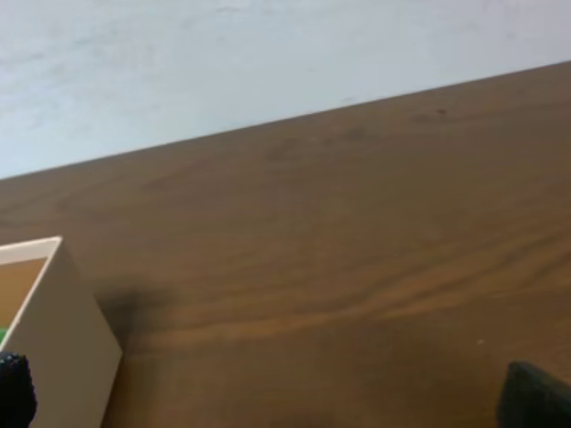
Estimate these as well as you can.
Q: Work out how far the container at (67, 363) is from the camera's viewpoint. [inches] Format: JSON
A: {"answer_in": 10.4}
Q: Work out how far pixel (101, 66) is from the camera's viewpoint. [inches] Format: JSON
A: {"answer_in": 21.4}
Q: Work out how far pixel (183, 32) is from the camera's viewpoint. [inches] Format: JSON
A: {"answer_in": 20.8}
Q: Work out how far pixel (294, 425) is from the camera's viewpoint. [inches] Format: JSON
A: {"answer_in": 10.6}
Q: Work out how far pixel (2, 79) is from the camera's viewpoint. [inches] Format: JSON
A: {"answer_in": 21.6}
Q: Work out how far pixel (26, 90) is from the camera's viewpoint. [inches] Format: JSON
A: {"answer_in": 21.9}
